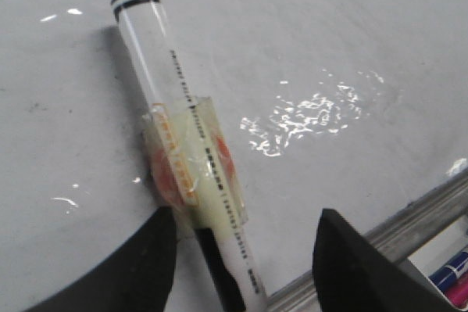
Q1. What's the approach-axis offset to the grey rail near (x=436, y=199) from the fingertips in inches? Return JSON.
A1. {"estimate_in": 3.6}

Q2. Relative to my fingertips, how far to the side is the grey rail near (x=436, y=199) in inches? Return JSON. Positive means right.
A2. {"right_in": 4.2}

